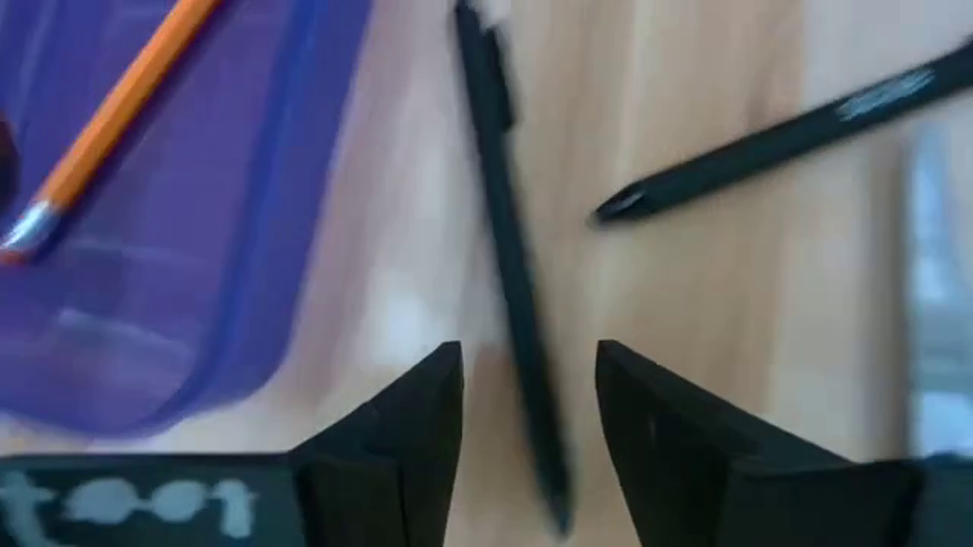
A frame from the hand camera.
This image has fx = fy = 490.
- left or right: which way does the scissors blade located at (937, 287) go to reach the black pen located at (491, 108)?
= left
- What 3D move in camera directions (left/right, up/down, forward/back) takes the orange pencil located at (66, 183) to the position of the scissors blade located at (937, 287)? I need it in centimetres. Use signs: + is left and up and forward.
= -22.6, -3.0, -2.6
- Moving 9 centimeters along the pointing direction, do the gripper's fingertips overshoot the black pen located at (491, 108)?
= Yes
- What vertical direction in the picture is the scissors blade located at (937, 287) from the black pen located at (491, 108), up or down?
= down
